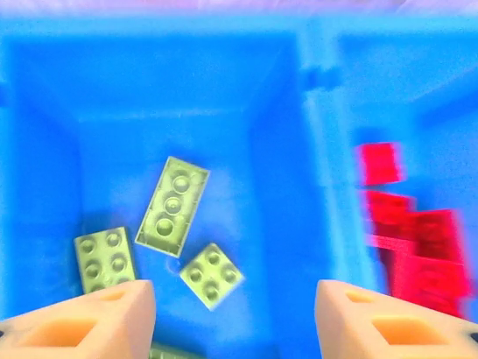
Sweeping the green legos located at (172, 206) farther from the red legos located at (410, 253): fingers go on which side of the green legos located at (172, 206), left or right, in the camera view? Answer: Right
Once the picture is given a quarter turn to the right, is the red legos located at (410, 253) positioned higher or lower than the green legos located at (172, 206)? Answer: Lower
